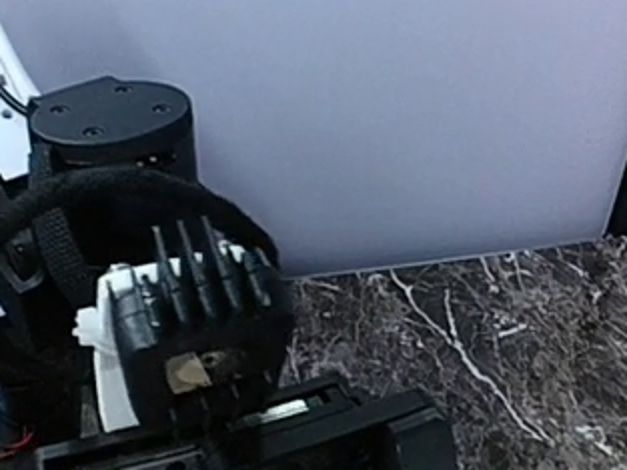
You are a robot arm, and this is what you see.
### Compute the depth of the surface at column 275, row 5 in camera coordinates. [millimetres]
641 millimetres.

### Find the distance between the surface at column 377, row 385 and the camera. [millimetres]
661 millimetres.

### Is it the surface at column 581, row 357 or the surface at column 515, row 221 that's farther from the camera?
The surface at column 515, row 221.

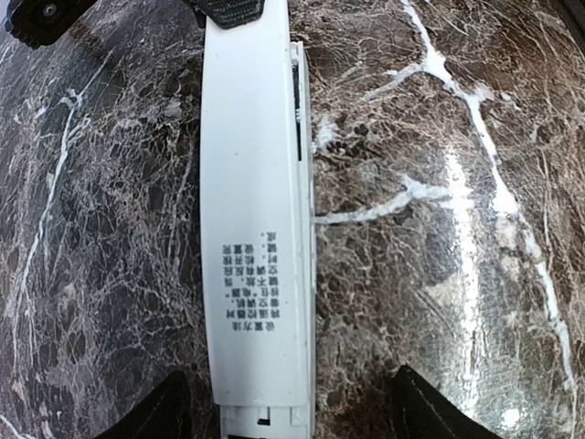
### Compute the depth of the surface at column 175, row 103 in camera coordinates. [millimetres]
149 millimetres.

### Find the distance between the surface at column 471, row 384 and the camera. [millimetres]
92 millimetres.

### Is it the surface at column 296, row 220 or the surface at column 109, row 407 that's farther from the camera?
The surface at column 109, row 407.

